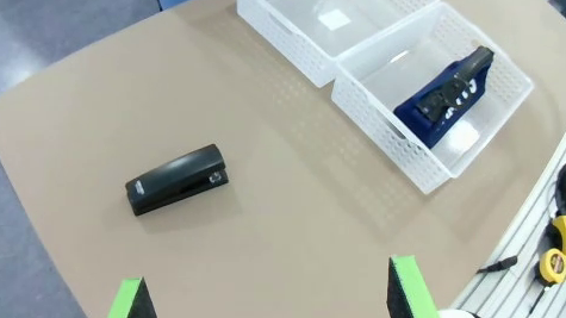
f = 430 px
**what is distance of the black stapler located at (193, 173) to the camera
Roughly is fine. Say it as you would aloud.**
four hundred seventy-eight millimetres

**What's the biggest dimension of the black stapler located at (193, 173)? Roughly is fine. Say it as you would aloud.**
one hundred fifteen millimetres

